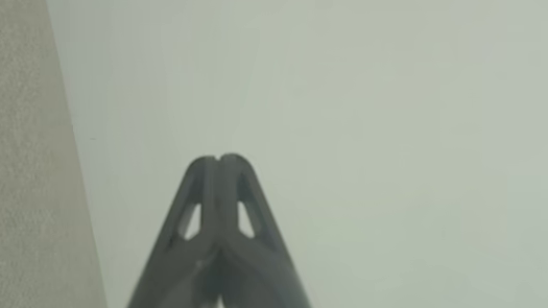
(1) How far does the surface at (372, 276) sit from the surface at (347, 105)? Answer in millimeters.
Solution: Looks like 333 mm.
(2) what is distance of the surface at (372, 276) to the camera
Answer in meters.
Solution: Roughly 0.858 m.
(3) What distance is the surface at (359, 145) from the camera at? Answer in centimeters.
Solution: It's 70.2 cm away.
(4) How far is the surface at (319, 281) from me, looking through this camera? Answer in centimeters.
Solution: I'd estimate 85.5 cm.
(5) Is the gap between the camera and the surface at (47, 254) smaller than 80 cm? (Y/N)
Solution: Y
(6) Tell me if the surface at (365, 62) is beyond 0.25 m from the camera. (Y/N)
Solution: Y
